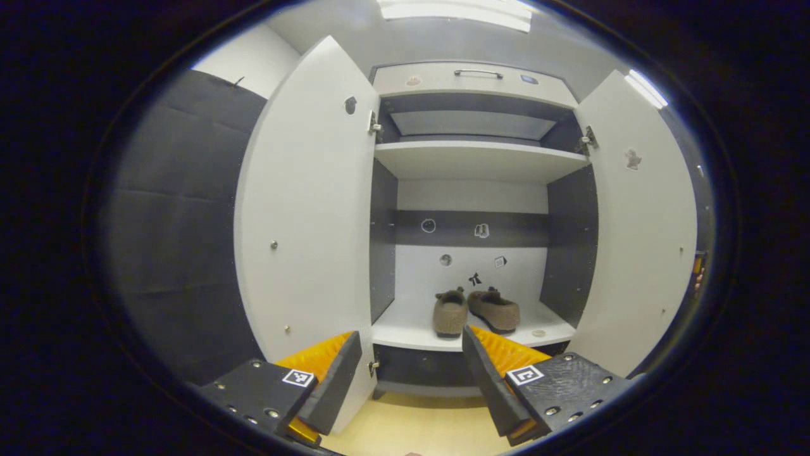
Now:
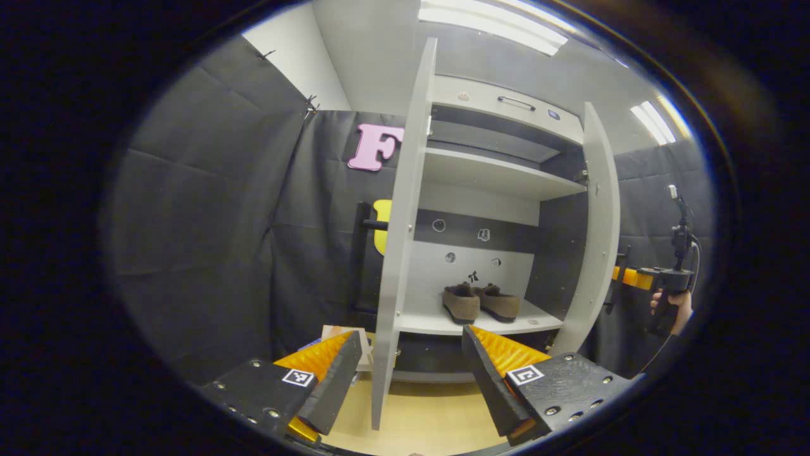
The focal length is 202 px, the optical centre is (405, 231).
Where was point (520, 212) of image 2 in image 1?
[524, 200]
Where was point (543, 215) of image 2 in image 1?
[551, 200]
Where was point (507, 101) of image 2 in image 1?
[465, 74]
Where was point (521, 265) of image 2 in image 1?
[532, 262]
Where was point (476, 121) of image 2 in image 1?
[439, 103]
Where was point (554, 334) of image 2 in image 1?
[563, 347]
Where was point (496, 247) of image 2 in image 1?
[499, 243]
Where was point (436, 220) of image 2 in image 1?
[424, 220]
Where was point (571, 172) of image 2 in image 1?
[572, 143]
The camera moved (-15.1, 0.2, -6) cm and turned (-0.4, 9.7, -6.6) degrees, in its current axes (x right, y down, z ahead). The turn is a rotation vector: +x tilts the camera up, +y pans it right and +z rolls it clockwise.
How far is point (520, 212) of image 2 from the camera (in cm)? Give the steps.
In image 1: (524, 200)
Lens distortion: too large to triangulate
Depth ≈ 69.5 cm
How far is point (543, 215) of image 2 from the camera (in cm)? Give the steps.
In image 1: (551, 200)
Lens distortion: too large to triangulate
Depth ≈ 66.2 cm
